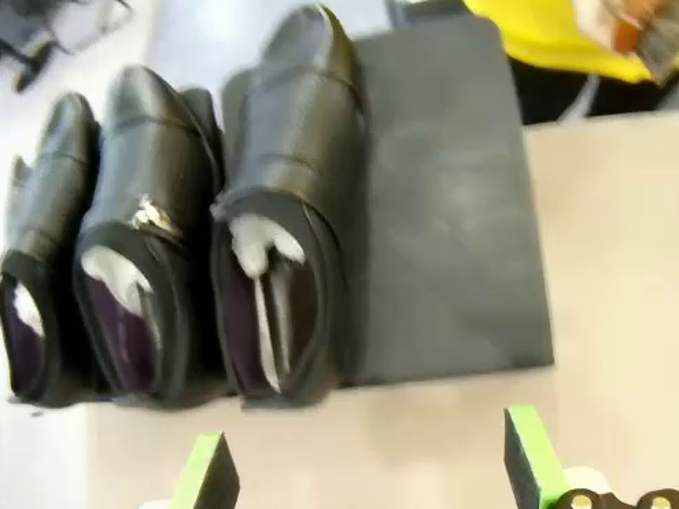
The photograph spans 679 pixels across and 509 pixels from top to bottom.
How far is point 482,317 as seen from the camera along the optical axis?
0.308m

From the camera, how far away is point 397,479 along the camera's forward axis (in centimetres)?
36.4

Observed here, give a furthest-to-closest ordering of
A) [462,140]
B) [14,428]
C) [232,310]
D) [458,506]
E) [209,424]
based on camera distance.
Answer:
1. [14,428]
2. [209,424]
3. [458,506]
4. [462,140]
5. [232,310]

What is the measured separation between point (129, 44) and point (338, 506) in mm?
2388

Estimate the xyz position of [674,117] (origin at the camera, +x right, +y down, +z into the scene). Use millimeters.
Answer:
(292, -127, 358)

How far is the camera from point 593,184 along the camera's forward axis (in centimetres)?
37.1

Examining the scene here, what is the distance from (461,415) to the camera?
0.362 meters

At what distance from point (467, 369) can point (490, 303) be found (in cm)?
4.6

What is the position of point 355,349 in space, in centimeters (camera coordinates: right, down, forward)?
(1.1, 6.4, 33.3)

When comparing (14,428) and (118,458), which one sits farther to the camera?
(14,428)

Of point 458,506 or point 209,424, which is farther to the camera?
point 209,424

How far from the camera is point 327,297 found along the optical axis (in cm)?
25.4

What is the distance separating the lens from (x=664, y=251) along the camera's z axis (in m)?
0.339

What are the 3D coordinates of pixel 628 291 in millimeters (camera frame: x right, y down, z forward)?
(225, 26, 342)

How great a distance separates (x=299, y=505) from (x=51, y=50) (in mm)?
2981

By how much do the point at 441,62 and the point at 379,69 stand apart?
0.043m

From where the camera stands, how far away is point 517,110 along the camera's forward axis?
30.2 centimetres

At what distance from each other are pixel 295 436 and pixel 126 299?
0.179 metres

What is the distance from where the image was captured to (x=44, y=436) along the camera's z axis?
65.11 inches

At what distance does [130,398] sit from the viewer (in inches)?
10.73

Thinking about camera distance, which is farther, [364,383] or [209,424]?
[209,424]

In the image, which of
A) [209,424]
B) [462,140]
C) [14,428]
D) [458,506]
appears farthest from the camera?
[14,428]

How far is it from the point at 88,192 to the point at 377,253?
0.244 meters
